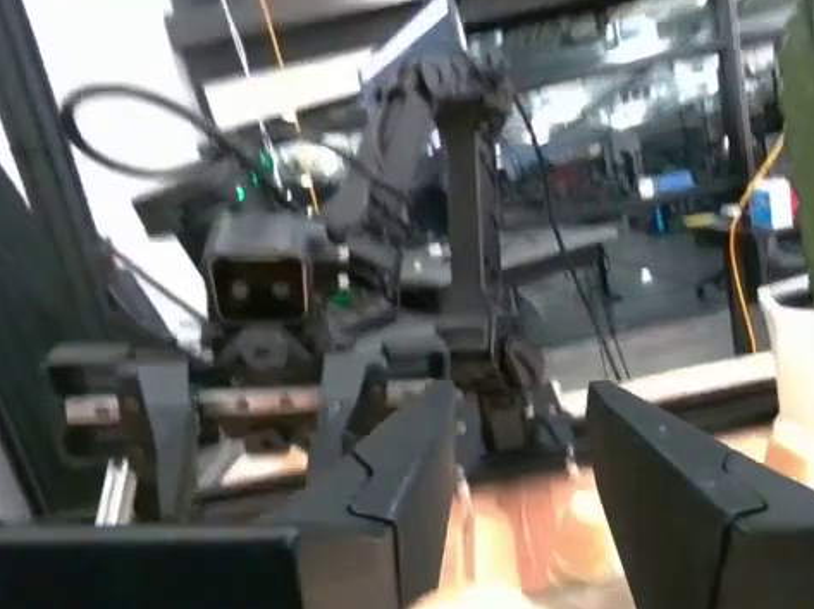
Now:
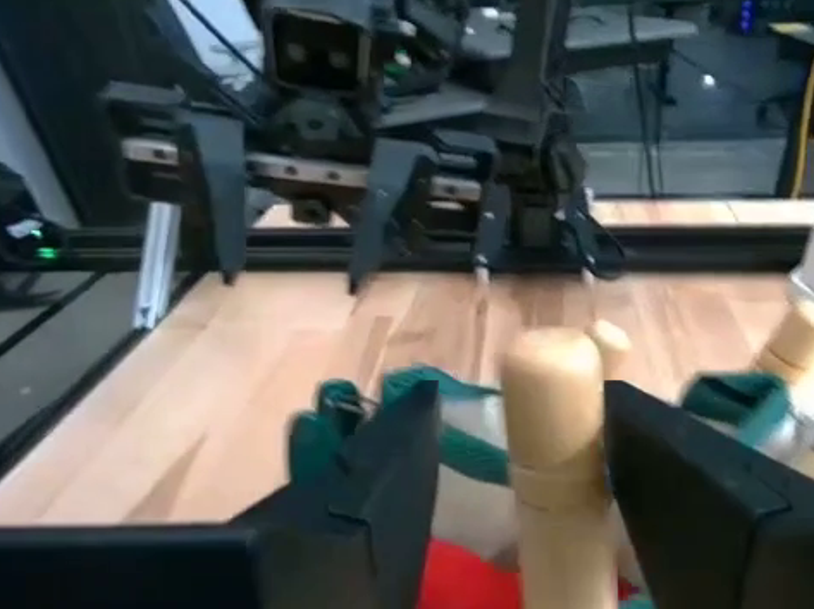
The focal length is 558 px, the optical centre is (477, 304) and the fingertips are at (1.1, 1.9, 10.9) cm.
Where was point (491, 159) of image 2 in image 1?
[443, 358]
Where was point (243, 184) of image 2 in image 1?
[191, 425]
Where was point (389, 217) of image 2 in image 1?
[345, 430]
